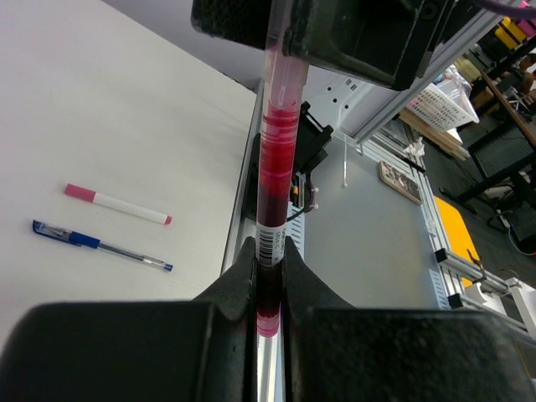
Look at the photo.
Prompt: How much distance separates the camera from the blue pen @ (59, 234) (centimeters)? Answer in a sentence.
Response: The camera is 33.8 cm from the blue pen.

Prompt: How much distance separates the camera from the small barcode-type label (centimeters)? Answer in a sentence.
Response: The camera is 10.8 cm from the small barcode-type label.

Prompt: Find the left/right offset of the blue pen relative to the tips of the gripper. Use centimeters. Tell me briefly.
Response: 22.0 cm left or so.

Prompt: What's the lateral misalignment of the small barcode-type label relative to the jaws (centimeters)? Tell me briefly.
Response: Maybe 0.1 cm right.

